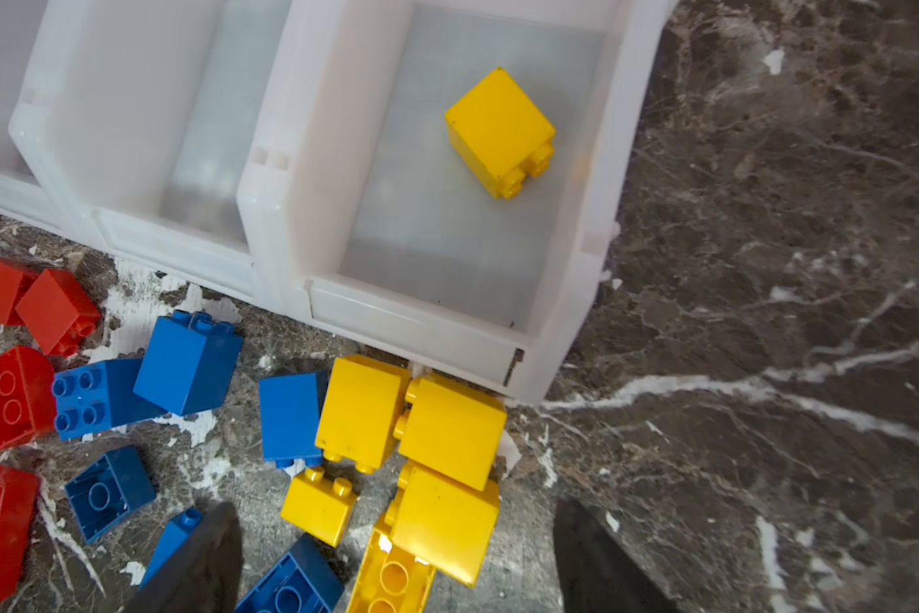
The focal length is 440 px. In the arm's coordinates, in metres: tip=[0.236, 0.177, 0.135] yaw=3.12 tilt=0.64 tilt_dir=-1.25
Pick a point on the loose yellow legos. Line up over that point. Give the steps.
Loose yellow legos: pixel (442, 520)
Where the gripper would land: (444, 432)
Error right in the image ≈ 0.000 m
Error up in the image ≈ -0.033 m
Image right, in the arm's axes = (cos(yaw), sin(yaw)) = (cos(3.12), sin(3.12)) = (-1.000, 0.022)
Image up, in the arm's axes = (-sin(yaw), cos(yaw)) = (-0.022, -1.000)
Move = error right · image right + error up · image up = 0.000 · (-1.000, 0.022) + (-0.033) · (-0.022, -1.000) = (0.001, 0.033) m
Target = tip + move = (0.236, 0.177) + (0.001, 0.033) = (0.237, 0.210) m
Distance to move = √(0.001² + 0.033²) = 0.033 m
Already lined up (within 0.02 m)? 0.033 ≥ 0.02, so no
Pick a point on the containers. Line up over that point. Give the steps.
Containers: pixel (334, 84)
Where the gripper would land: (444, 432)
Error right in the image ≈ -0.037 m
Error up in the image ≈ 0.130 m
Image right, in the arm's axes = (cos(yaw), sin(yaw)) = (cos(3.12), sin(3.12)) = (-1.000, 0.022)
Image up, in the arm's axes = (-sin(yaw), cos(yaw)) = (-0.022, -1.000)
Move = error right · image right + error up · image up = -0.037 · (-1.000, 0.022) + 0.130 · (-0.022, -1.000) = (0.034, -0.131) m
Target = tip + move = (0.236, 0.177) + (0.034, -0.131) = (0.270, 0.046) m
Distance to move = √(0.034² + (-0.131)²) = 0.135 m
Already lined up (within 0.02 m)? 0.135 ≥ 0.02, so no
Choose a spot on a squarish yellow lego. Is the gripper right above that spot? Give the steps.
Squarish yellow lego: pixel (500, 131)
Where the gripper would land: (444, 432)
Error right in the image ≈ 0.027 m
Error up in the image ≈ 0.120 m
Image right, in the arm's axes = (cos(yaw), sin(yaw)) = (cos(3.12), sin(3.12)) = (-1.000, 0.022)
Image up, in the arm's axes = (-sin(yaw), cos(yaw)) = (-0.022, -1.000)
Move = error right · image right + error up · image up = 0.027 · (-1.000, 0.022) + 0.120 · (-0.022, -1.000) = (-0.030, -0.119) m
Target = tip + move = (0.236, 0.177) + (-0.030, -0.119) = (0.206, 0.058) m
Distance to move = √((-0.030)² + (-0.119)²) = 0.123 m
Lined up (within 0.02 m)? 0.123 ≥ 0.02, so no
